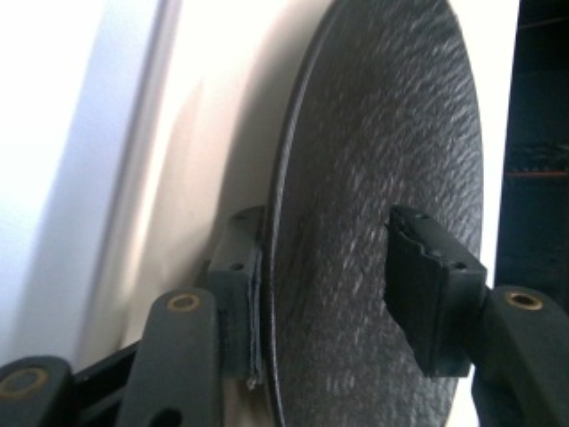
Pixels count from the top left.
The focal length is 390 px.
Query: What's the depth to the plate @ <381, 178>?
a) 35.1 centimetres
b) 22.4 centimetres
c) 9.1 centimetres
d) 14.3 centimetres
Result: d
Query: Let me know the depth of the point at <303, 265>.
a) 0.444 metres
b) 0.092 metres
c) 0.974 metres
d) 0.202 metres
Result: b
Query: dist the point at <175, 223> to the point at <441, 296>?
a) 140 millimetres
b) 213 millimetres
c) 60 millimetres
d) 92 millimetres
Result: c
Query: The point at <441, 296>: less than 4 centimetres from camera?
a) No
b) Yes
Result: a
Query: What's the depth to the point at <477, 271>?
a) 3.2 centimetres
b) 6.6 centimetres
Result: b
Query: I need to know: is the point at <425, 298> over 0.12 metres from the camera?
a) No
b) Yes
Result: a
